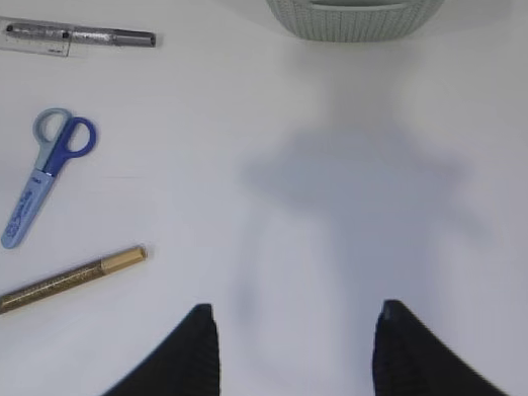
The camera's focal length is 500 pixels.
Distance from the fingertips to the scissors: 0.368 metres.
